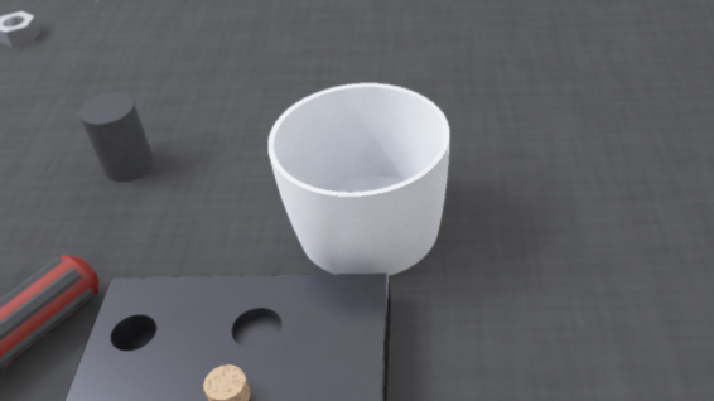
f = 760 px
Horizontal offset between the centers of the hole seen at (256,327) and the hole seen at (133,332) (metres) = 0.04
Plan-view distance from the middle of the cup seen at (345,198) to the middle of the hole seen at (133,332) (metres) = 0.08
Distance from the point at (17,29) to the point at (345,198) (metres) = 0.23
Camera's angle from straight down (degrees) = 48
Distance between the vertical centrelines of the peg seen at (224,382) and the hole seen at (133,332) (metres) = 0.04
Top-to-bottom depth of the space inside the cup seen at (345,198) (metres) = 0.04
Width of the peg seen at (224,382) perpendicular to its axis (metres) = 0.01
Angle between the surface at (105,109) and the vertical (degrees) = 90
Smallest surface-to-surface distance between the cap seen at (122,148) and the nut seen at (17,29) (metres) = 0.11
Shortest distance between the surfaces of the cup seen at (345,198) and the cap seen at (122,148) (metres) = 0.06
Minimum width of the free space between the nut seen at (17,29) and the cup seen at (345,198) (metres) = 0.19
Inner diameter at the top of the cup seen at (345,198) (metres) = 0.05
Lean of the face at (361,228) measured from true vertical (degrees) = 4
